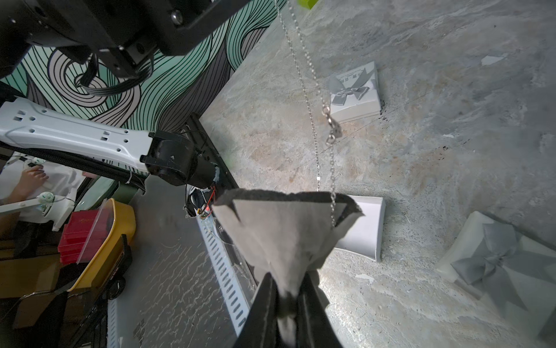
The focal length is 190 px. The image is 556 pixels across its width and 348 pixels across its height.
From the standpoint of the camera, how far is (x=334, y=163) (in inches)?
13.04

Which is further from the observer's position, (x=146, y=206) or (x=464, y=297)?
(x=146, y=206)

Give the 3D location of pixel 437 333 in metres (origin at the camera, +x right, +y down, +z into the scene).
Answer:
(0.160, 0.157, 0.203)

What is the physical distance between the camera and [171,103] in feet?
2.058

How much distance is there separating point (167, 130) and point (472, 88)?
2.497ft

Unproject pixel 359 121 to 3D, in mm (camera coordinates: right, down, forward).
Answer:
(131, -80, 334)

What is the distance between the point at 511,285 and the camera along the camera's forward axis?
187mm

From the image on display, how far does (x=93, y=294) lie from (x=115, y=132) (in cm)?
48.0

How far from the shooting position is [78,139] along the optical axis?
0.320 m

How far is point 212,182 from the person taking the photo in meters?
0.449

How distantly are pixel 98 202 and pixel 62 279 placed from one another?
20.7 cm

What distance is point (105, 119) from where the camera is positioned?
1.816 ft

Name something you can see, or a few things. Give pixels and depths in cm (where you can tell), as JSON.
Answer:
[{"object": "necklace", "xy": [332, 123]}, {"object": "foam insert", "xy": [280, 229], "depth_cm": 8.3}]

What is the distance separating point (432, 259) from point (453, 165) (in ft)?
0.369

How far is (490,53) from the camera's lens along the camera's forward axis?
10.59 inches

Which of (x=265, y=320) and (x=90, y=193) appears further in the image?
(x=90, y=193)

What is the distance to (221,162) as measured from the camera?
19.20 inches
